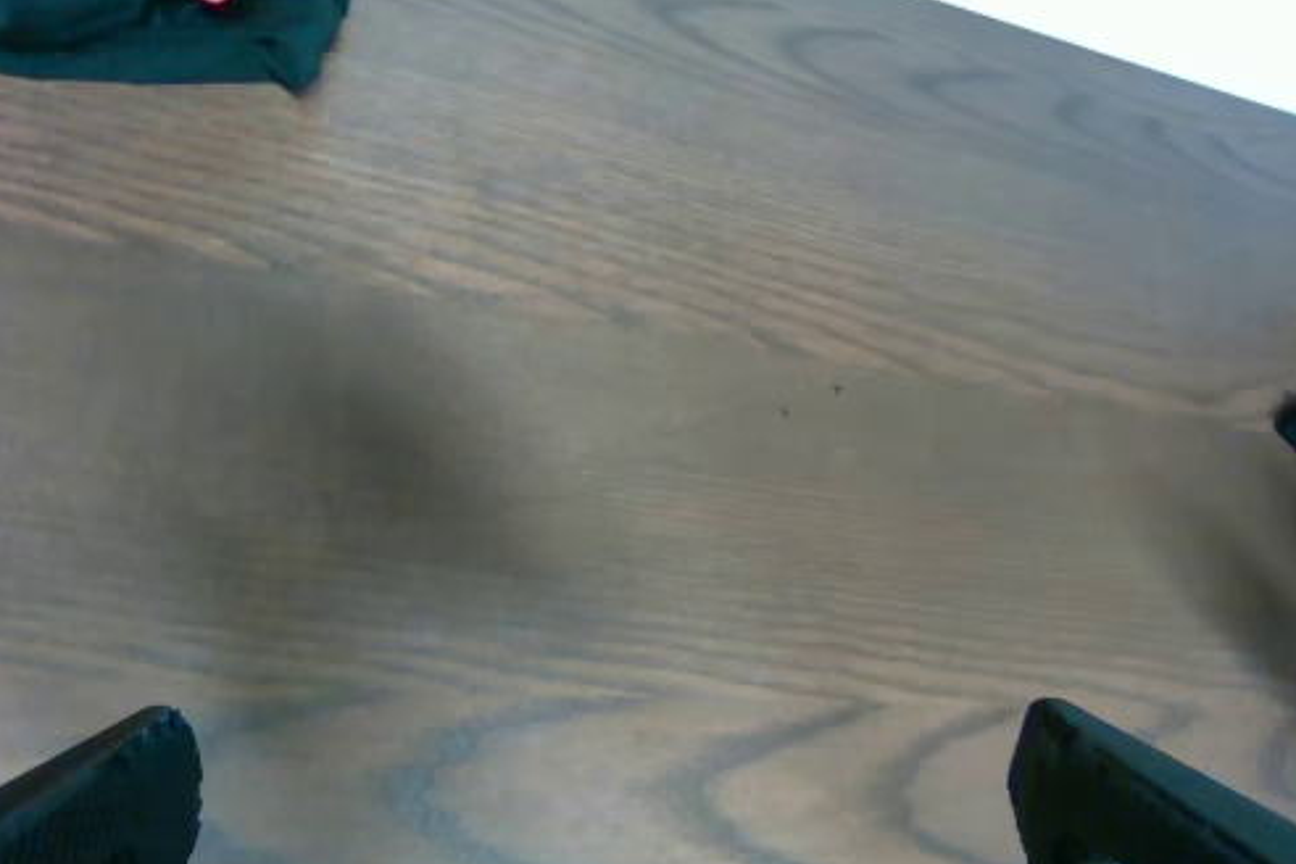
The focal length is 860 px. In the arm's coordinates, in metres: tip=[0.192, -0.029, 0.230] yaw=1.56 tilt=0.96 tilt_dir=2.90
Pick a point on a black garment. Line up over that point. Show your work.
Black garment: at (35, 22)
Spot straight below the gripper: (363, 829)
Offset right in the picture: about -0.181 m
Offset up in the picture: about 0.309 m
Picture right, in the arm's axes = (cos(yaw), sin(yaw)) = (cos(1.56), sin(1.56)) = (0.011, 1.000)
Picture up, in the arm's axes = (-sin(yaw), cos(yaw)) = (-1.000, 0.011)
Move = offset right * picture right + offset up * picture up = -0.181 * (0.011, 1.000) + 0.309 * (-1.000, 0.011) = (-0.311, -0.178) m
Target = tip + move = (0.192, -0.029) + (-0.311, -0.178) = (-0.119, -0.207) m
Distance to move = sqrt((-0.311)^2 + (-0.178)^2) = 0.358 m
Lined up to begin with (within 0.02 m)? 0.358 >= 0.02, so no
